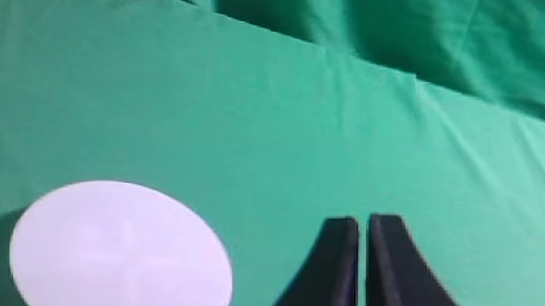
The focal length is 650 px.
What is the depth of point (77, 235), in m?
0.35
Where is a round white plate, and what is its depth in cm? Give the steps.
Position in the image: (114, 262)
Endpoints: (14, 234), (226, 304)
Size in pixels = √((226 − 14)² + (304 − 234)²) = 223 px
Actual size ≈ 11.4 cm
Distance = focal length × actual size / size in pixels = 650 × 11.4 / 223 = 33.2 cm
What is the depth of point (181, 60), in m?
0.59
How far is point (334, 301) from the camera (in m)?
0.09
